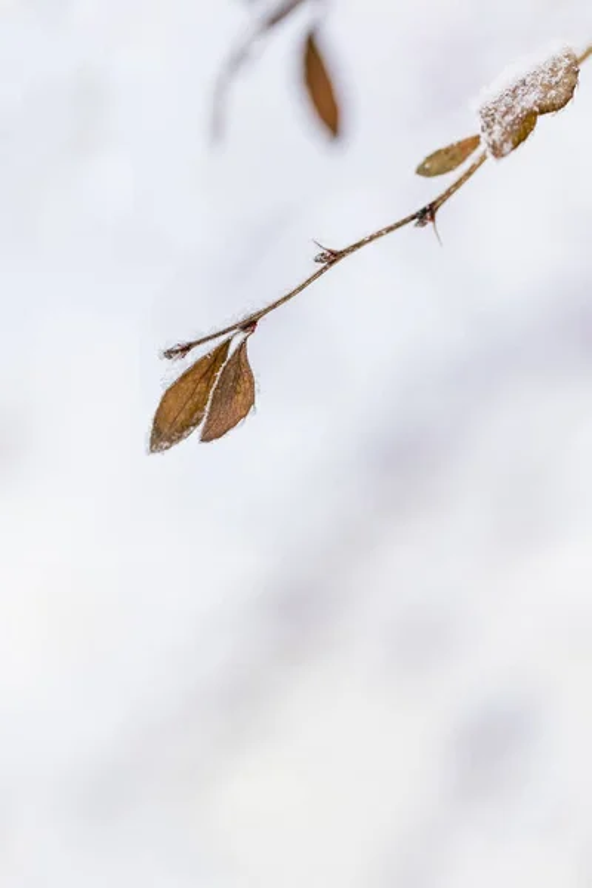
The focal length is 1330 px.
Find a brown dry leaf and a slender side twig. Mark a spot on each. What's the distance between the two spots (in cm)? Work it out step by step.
Brown dry leaf: at (187, 400), depth ≈ 22.1 cm
Slender side twig: at (335, 259), depth ≈ 21.3 cm
Offset across the image ≈ 3.3 cm
Depth offset = 22.1 − 21.3 = 0.8 cm
Total distance = √(offset across the image² + depth offset²) = √(3.3² + 0.8²) = 3.4 cm
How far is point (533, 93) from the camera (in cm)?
20.9
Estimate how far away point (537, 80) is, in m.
0.212
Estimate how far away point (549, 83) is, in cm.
21.0
